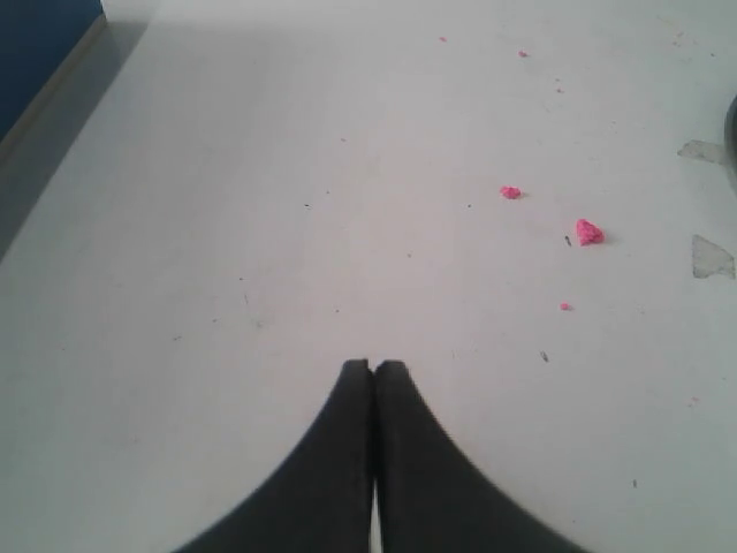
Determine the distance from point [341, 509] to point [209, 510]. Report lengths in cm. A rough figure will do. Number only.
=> 17
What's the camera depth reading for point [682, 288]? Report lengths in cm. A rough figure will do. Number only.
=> 28
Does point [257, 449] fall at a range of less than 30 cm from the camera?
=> Yes
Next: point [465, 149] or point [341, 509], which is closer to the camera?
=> point [341, 509]
